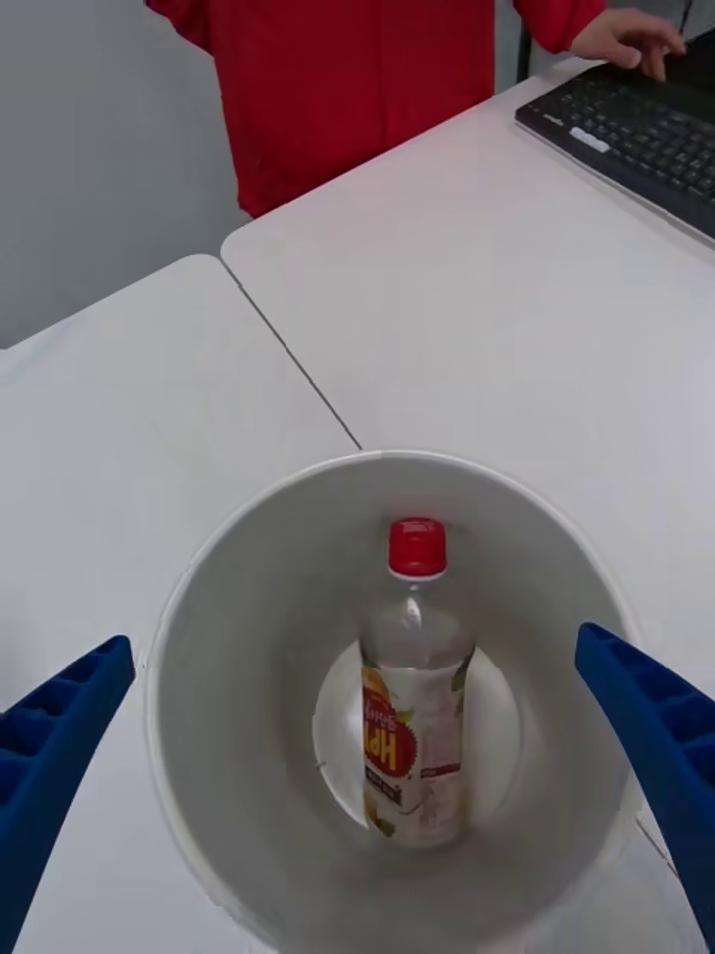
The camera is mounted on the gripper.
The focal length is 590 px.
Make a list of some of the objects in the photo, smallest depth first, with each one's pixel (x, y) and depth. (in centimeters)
plastic bottle: [417, 646], 30.9 cm
white bucket: [253, 720], 33.1 cm
black keyboard: [656, 140], 68.2 cm

